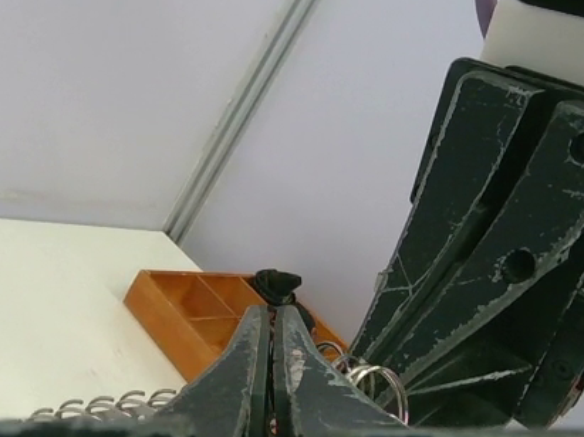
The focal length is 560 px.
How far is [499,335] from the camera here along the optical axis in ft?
0.546

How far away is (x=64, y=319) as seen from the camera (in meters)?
0.555

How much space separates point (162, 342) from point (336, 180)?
0.352 metres

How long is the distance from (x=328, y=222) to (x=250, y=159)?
0.174 m

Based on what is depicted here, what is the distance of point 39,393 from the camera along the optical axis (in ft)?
1.470

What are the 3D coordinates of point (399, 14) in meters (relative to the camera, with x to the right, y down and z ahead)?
(0.149, -0.281, 0.783)

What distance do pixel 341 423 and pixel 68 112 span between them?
0.688m

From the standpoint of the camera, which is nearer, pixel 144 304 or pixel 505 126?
pixel 505 126

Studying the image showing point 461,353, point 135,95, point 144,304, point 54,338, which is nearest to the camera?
point 461,353

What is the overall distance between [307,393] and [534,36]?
12.4 centimetres

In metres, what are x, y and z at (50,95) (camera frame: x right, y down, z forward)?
(-0.284, -0.144, 0.651)

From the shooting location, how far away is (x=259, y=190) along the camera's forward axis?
877 millimetres

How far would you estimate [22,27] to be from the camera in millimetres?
583

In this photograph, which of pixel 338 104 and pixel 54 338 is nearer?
pixel 54 338

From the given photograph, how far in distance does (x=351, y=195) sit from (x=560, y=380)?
641mm

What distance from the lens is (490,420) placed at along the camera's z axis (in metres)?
0.172

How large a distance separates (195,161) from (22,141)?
29.5cm

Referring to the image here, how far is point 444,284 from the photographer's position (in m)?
0.146

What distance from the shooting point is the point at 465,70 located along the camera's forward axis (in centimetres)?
16.2

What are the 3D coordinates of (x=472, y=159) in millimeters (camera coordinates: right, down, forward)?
(48, -16, 150)

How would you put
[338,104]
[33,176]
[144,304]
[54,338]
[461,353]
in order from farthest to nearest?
[338,104], [33,176], [144,304], [54,338], [461,353]

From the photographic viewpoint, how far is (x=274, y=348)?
0.111 m
